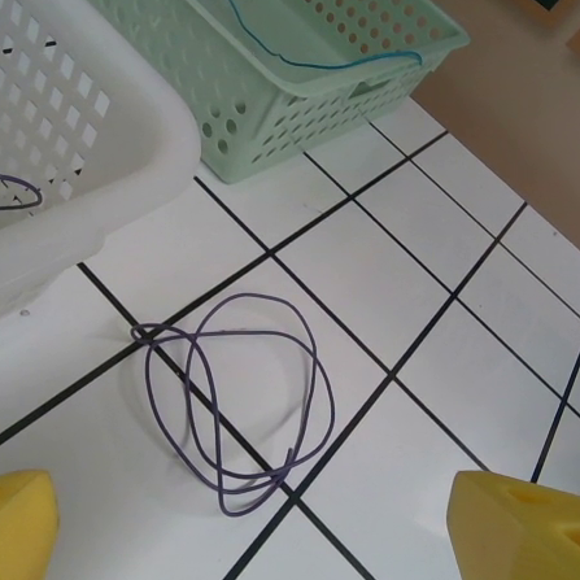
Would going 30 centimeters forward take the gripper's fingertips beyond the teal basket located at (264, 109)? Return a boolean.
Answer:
True
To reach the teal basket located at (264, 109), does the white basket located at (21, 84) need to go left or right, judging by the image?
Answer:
right
